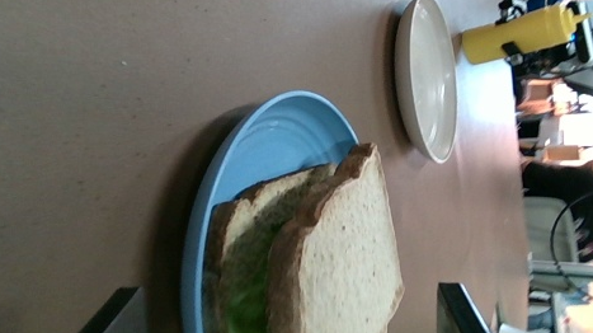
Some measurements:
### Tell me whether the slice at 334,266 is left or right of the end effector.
Right

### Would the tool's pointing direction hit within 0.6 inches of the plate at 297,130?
No

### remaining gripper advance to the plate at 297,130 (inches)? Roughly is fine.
6 inches

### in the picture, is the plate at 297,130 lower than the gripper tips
No

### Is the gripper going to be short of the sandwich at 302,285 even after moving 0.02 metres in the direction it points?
Yes

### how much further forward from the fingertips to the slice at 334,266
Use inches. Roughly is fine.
3 inches

